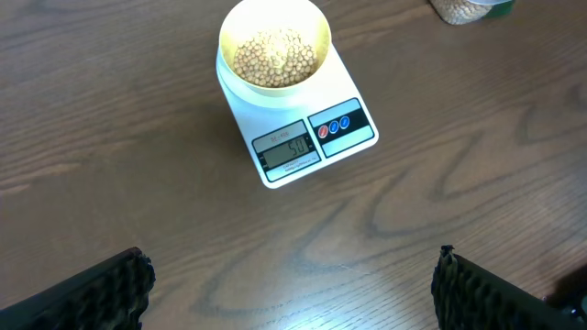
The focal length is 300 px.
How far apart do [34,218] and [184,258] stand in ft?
0.607

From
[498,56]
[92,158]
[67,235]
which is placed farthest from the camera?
[498,56]

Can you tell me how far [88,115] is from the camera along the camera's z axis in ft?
1.236

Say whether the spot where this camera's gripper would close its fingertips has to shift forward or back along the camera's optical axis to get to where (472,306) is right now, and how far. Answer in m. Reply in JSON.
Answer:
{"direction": "back", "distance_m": 0.018}

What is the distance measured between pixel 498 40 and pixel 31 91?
634mm

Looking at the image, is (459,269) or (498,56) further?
(498,56)

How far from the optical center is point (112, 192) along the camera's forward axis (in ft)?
1.161

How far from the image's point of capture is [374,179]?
0.364 metres

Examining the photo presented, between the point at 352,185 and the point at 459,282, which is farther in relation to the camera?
the point at 352,185

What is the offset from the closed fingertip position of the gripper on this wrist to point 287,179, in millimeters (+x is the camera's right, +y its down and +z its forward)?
(-9, -18, 251)

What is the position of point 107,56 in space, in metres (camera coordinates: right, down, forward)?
(-0.254, -0.147, 0.397)

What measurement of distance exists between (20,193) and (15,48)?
0.204 meters

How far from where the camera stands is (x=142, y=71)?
393 millimetres

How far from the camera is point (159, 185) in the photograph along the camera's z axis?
0.357 meters

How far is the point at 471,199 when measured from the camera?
1.181 feet

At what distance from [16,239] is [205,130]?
0.810 ft

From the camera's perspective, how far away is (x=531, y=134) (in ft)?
1.252

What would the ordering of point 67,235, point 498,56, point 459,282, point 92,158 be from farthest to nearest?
point 498,56, point 92,158, point 67,235, point 459,282

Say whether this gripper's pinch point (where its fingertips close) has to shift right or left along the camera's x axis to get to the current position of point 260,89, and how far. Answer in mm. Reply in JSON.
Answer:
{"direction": "left", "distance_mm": 35}

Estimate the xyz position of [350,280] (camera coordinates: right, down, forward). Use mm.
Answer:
(62, 129, 335)

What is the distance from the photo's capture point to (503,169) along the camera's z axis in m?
0.370

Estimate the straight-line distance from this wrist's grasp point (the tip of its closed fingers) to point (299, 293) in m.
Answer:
0.260

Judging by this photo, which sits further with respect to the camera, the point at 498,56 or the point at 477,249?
the point at 498,56

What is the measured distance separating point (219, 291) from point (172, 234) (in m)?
0.084

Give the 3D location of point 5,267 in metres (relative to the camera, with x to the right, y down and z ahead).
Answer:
(-0.326, 0.114, 0.332)

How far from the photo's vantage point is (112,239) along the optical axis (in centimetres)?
34.1

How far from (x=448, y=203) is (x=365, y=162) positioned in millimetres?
111
